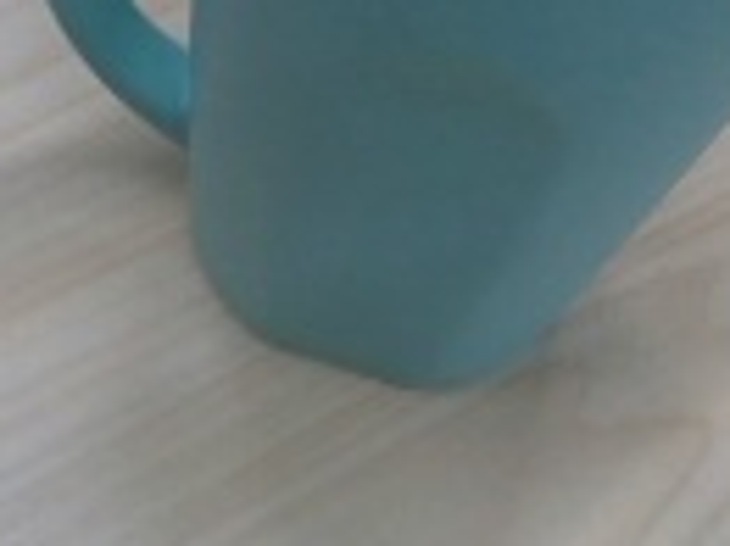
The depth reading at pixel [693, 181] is 261 millimeters.
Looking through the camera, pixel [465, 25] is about 138 millimeters away.
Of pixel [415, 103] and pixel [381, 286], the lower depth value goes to pixel [415, 103].
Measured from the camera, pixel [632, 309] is 236 millimeters away.
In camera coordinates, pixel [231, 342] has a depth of 210 millimeters.
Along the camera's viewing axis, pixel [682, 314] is 238 millimeters out.
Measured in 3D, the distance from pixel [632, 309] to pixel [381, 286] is 68 millimeters.
